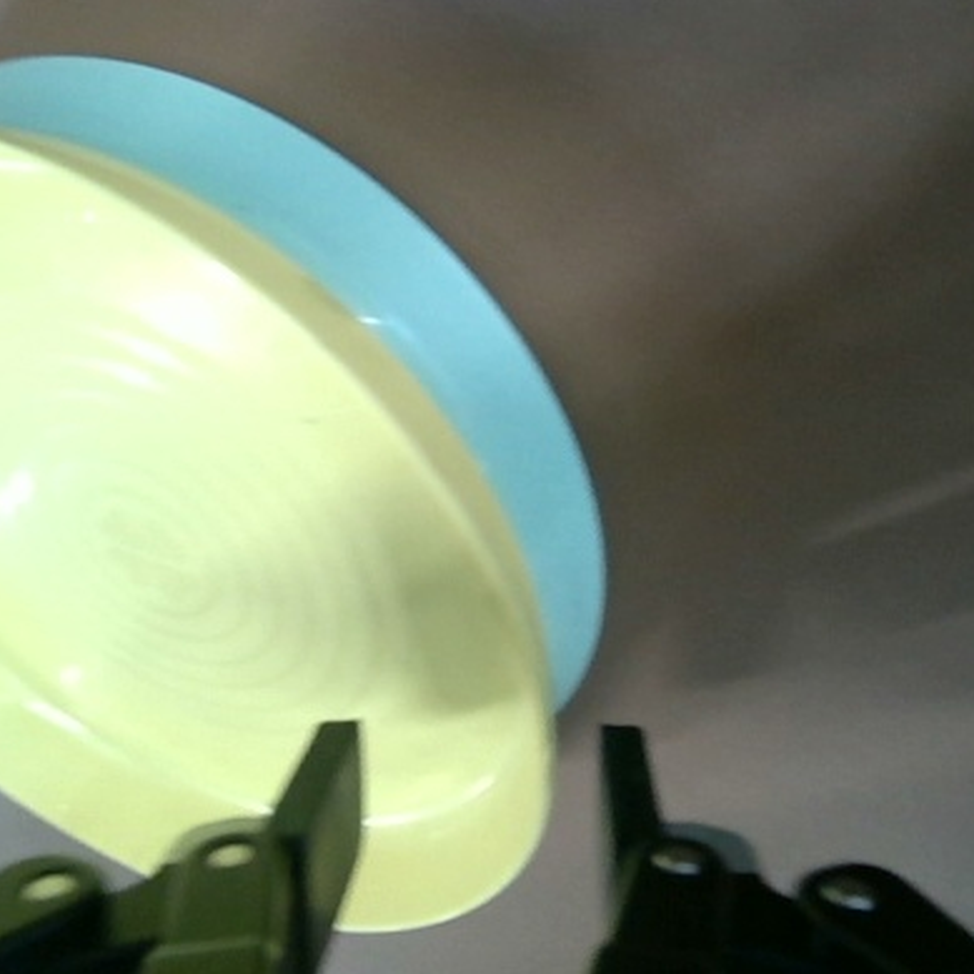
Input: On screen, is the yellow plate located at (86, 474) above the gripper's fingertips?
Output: Yes.
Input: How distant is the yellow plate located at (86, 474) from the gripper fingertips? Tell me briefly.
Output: The distance separating the yellow plate located at (86, 474) from the fingertips is 9.7 centimetres.
